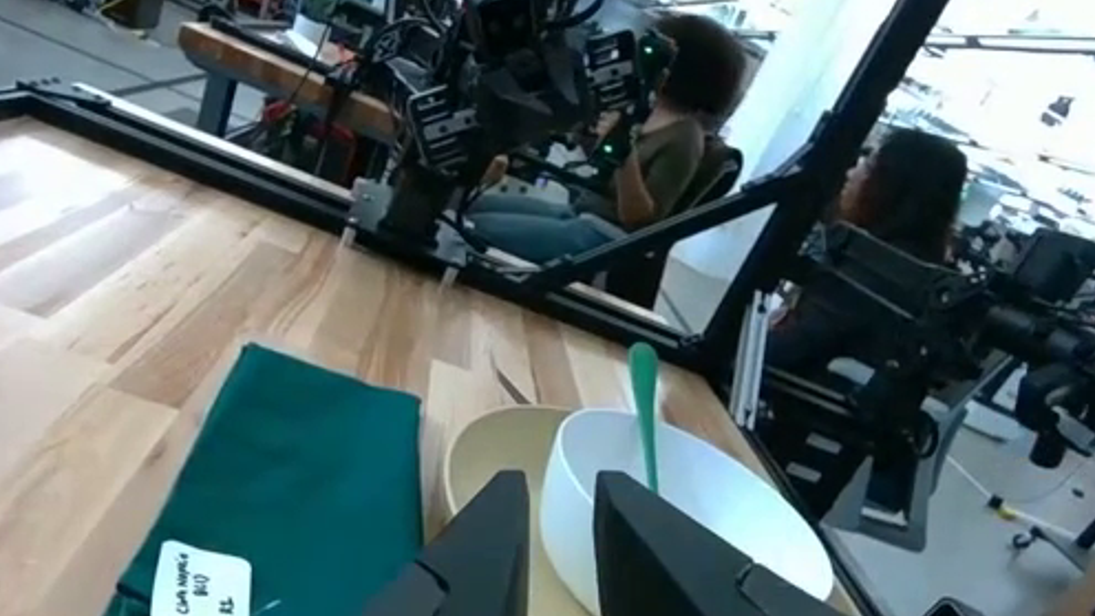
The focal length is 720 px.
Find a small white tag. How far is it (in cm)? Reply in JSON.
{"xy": [202, 577], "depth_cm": 26.9}
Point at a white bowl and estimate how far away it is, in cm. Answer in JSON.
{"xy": [720, 495], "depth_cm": 44.1}
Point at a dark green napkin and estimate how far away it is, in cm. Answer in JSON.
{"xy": [294, 495], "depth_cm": 34.1}
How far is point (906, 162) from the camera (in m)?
1.56
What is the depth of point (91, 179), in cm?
59.1
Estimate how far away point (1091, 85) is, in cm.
418.3
